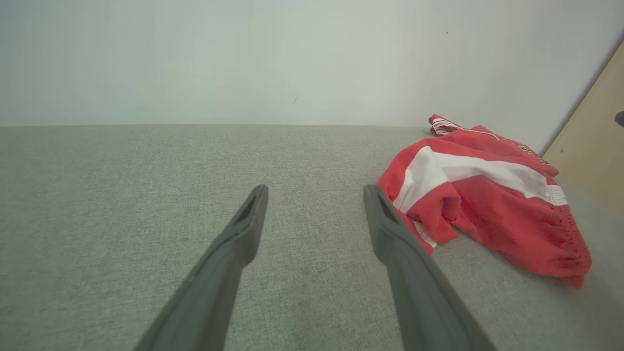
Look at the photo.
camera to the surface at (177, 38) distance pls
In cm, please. 43.6 centimeters.
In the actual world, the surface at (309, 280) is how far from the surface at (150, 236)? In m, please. 0.130 meters.
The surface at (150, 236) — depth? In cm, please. 18.4 centimeters.
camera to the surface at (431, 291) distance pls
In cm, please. 6.6 centimeters.
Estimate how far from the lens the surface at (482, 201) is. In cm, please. 22.7 centimeters.
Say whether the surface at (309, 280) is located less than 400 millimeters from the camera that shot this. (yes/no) Yes.
